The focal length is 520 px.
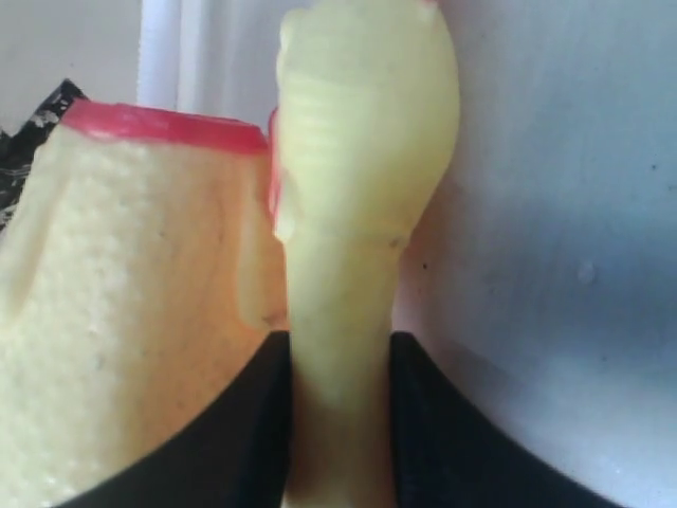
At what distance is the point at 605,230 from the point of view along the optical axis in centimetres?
10.3

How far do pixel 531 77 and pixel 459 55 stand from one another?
1.9 centimetres

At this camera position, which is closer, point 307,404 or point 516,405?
point 307,404

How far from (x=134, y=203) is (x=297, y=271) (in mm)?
42

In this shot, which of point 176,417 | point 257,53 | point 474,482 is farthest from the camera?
point 257,53

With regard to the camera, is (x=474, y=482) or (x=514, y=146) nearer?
(x=474, y=482)

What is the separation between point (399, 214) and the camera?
97mm

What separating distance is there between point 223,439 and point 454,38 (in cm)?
9.9

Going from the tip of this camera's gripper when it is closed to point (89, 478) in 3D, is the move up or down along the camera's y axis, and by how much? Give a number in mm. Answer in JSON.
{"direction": "down", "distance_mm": 18}

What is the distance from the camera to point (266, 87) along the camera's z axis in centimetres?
17.0

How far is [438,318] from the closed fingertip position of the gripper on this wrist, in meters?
0.029

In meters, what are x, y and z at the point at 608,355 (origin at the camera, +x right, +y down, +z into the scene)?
(0.054, 0.025, 0.105)

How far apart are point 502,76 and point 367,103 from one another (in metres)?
0.041

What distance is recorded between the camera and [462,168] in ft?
0.405

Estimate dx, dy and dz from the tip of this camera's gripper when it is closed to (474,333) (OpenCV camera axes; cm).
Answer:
(3.1, -0.7, 0.6)

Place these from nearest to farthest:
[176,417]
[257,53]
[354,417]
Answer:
[354,417] < [176,417] < [257,53]

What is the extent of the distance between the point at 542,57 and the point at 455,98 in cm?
2.6

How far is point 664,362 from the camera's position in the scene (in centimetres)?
9.9

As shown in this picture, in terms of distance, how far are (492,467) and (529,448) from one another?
5.9 cm

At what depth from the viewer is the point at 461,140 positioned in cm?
12.3

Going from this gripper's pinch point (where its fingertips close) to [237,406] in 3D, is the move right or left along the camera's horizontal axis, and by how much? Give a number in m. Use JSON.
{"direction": "left", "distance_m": 0.017}

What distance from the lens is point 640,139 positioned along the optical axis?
0.098m

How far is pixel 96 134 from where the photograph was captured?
0.384 feet

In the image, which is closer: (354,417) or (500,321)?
(354,417)

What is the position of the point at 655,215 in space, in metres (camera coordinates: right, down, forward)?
(0.059, -0.003, 0.098)

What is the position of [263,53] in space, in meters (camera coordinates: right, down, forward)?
(-0.024, -0.057, 0.169)

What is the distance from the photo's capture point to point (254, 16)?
0.170 meters
